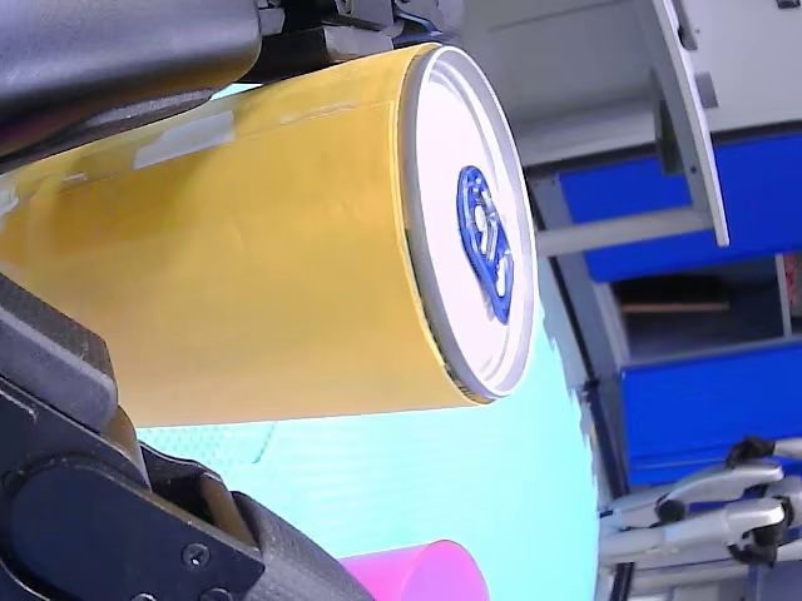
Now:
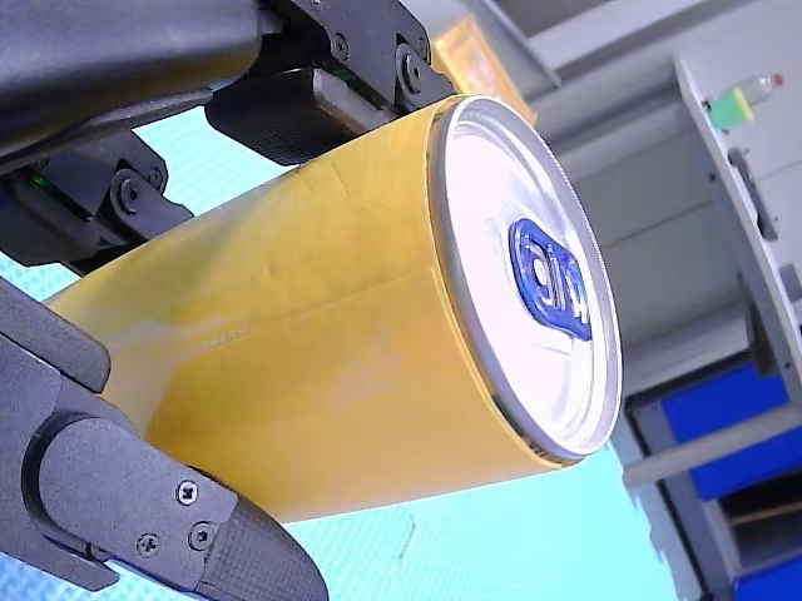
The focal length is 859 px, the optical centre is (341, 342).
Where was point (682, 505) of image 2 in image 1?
[572, 282]
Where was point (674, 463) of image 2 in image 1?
[569, 242]
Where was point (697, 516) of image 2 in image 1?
[587, 297]
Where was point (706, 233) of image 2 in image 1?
[621, 28]
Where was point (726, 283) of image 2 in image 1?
[635, 78]
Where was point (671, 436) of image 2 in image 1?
[567, 214]
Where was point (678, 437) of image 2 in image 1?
[574, 216]
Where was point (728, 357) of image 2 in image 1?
[632, 147]
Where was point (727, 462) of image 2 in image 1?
[622, 249]
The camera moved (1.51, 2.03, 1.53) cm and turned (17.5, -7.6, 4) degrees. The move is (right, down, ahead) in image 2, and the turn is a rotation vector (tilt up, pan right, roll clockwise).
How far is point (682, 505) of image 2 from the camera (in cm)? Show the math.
In image 1: (572, 282)
Lens distortion: too large to triangulate
Depth by eye ~ 282.1 cm
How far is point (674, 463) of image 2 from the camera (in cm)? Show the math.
In image 1: (569, 242)
Lens distortion: too large to triangulate
Depth by eye ~ 174.3 cm
